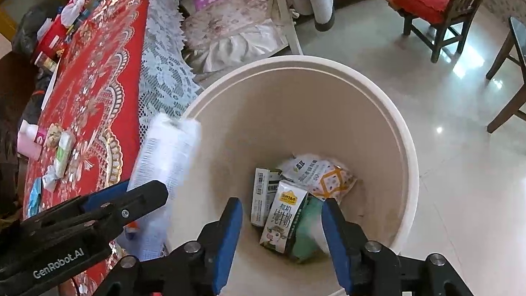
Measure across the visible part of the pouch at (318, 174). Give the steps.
Actual span ~ 13.2 cm
Opposite edges: (288, 159), (349, 190)
Span in pixels = sqrt((349 - 288)**2 + (190 - 159)**2) = 68 px
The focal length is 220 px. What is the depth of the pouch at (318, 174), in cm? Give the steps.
Distance from the camera = focal length * actual span / span in pixels = 220 * 13.2 / 68 = 42.7 cm
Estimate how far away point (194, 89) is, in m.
0.496
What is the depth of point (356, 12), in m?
1.145
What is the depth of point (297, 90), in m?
0.263
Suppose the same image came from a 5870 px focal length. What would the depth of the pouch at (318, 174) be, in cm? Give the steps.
Distance from the camera = focal length * actual span / span in pixels = 5870 * 13.2 / 68 = 1139.5 cm
